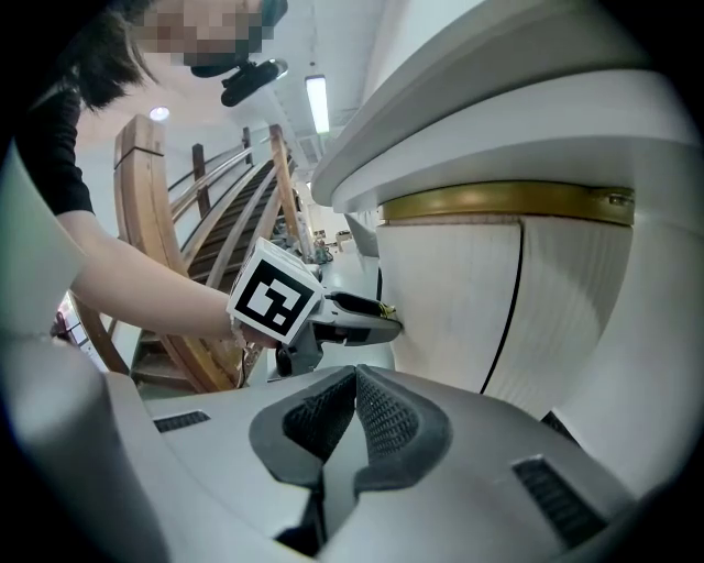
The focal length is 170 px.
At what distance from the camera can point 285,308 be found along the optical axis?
0.456 feet

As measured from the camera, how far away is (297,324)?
14.7cm

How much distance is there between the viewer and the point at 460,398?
0.06m

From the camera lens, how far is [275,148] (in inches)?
74.24

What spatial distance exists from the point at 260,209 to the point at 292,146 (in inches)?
82.17

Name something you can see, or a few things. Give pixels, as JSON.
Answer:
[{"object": "black cable", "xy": [508, 317]}]

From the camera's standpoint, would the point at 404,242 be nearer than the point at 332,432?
No

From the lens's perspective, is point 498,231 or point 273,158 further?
point 273,158

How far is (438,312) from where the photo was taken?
158 mm

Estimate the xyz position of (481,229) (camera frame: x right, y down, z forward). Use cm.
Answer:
(8.8, -3.7, 9.8)

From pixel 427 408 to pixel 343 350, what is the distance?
1.06 meters

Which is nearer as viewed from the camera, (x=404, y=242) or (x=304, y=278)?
(x=304, y=278)

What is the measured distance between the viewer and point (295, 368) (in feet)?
0.56

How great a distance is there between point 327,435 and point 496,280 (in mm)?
148

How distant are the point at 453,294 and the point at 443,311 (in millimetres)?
23

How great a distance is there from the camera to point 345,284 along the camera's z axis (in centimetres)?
221.7

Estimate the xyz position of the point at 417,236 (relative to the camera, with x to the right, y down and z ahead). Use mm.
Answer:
(60, -45, 156)

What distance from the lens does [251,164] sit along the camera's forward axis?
3.58 meters
